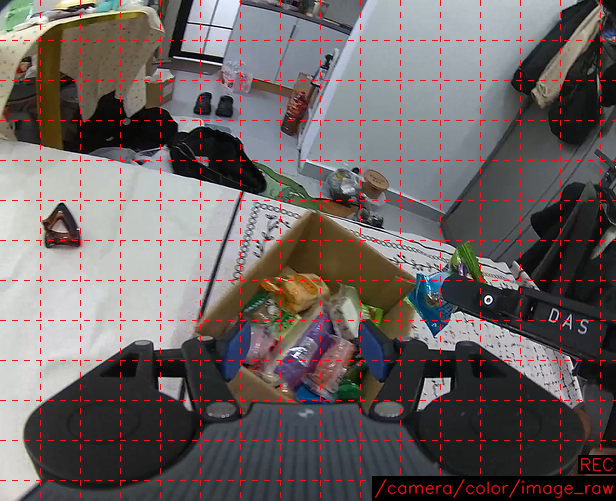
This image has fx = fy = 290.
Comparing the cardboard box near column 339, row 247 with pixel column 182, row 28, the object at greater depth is pixel column 182, row 28.
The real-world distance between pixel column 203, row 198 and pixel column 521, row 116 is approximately 160.2 cm.
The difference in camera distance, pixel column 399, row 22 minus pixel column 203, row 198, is 45.3 cm.
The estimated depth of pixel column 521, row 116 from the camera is 106.1 cm.
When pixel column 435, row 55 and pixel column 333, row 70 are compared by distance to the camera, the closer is pixel column 435, row 55.
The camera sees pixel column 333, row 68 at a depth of 121.5 cm.
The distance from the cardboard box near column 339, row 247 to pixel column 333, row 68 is 129.4 cm.
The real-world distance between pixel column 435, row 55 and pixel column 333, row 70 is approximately 51.0 cm.
